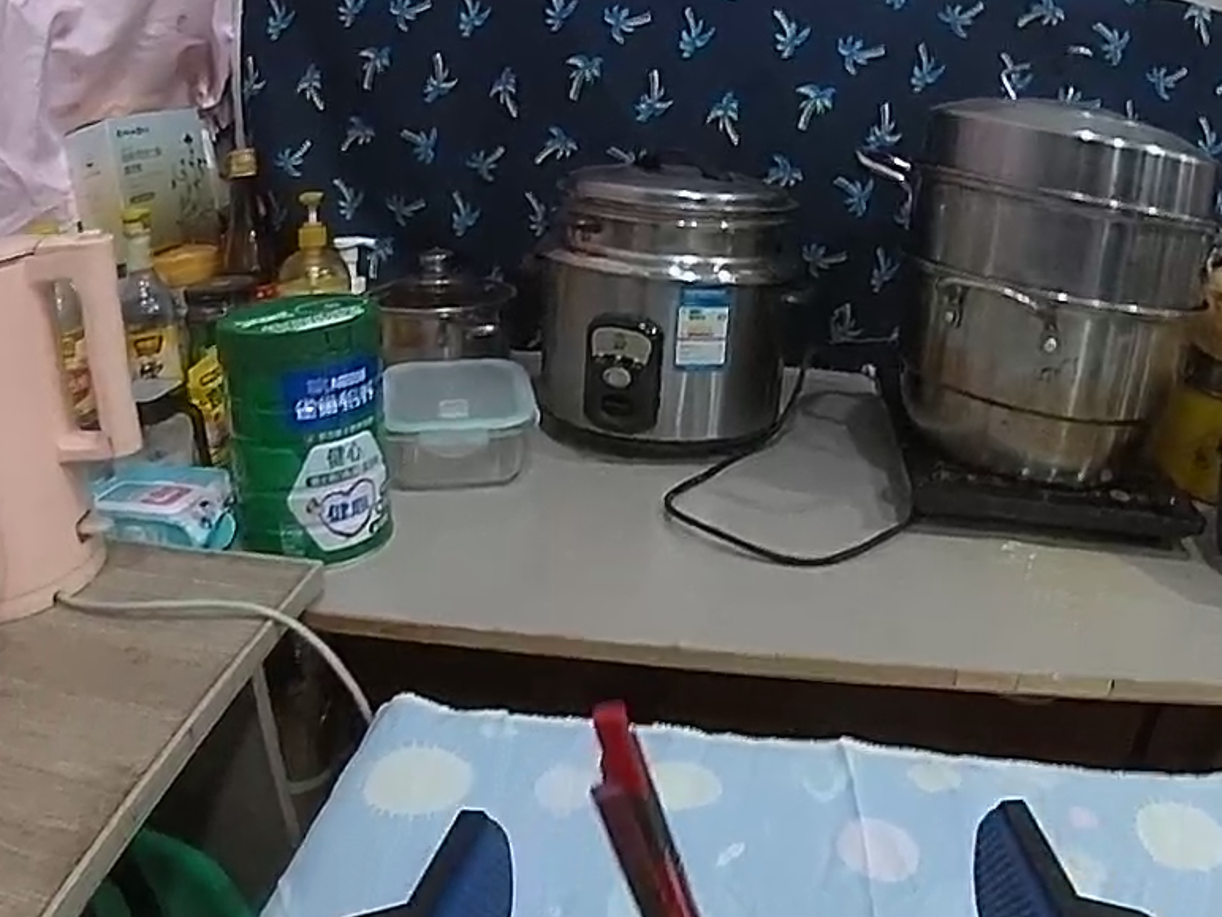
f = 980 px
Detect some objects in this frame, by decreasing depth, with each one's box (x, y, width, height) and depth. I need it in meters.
silver rice cooker: [540, 162, 259, 289]; 0.836 m
clear plastic container: [381, 360, 157, 129]; 0.802 m
green can: [217, 295, 174, 267]; 0.646 m

